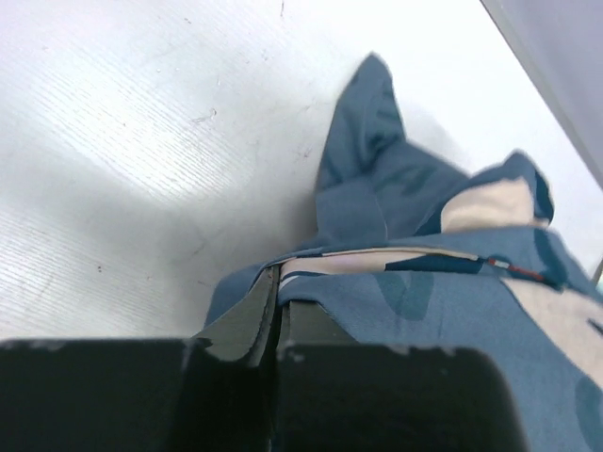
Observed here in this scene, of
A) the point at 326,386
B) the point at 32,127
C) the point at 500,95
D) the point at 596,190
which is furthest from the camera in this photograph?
the point at 596,190

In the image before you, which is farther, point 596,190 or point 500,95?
point 596,190

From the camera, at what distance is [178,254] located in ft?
1.059

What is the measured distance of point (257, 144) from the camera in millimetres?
338

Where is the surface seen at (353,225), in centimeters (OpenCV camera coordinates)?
(4.5, -0.4, 31.0)

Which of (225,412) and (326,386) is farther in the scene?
(225,412)

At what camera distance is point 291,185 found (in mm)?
359

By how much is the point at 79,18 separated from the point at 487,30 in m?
0.438

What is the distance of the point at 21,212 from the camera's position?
0.878ft

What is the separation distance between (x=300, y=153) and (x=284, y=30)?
111mm

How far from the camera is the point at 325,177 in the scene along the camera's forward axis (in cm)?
36.7

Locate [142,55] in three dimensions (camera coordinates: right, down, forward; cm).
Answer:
(-12.2, -13.6, 28.6)

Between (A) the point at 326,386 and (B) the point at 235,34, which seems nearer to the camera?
(A) the point at 326,386

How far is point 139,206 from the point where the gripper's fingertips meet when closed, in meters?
0.202

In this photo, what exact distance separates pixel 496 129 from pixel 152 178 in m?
0.426

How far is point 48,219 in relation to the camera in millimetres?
276

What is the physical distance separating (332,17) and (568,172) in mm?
463

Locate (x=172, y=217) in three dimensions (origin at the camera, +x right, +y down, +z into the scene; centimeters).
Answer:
(-10.8, -1.0, 31.6)

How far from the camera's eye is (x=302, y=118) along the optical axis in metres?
0.354

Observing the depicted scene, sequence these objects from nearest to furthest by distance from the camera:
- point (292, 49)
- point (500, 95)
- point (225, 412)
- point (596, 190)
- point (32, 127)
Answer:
point (225, 412) → point (32, 127) → point (292, 49) → point (500, 95) → point (596, 190)

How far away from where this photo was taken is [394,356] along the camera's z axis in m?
0.032

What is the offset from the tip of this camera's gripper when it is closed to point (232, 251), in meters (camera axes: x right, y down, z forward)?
(-0.057, 0.003, 0.194)

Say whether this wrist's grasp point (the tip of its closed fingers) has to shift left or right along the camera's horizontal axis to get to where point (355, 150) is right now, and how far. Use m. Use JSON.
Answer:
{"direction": "right", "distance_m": 0.061}

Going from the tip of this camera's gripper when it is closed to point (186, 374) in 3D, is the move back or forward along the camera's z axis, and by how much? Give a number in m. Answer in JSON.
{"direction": "back", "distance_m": 0.115}

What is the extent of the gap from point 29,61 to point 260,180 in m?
0.190

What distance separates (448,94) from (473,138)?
68 mm

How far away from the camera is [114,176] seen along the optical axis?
291 mm
